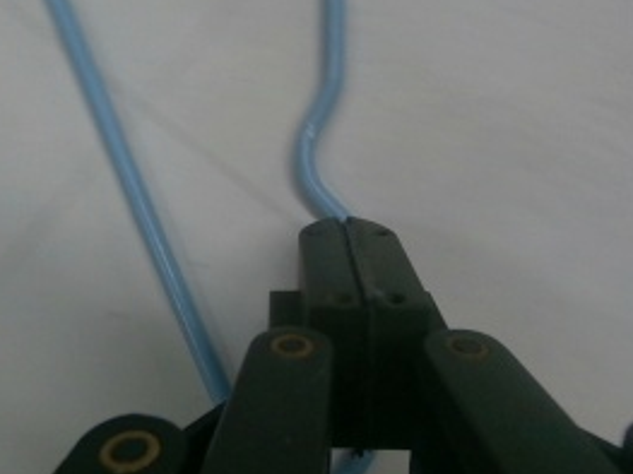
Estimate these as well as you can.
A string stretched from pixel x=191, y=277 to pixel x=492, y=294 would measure 6.5 centimeters.
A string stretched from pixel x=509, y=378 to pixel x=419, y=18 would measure 8.9 centimeters.
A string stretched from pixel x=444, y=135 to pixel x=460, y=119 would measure 0.6 centimeters.
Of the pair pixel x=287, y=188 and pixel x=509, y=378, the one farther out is pixel x=287, y=188.
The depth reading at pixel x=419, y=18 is 12.1 centimeters.
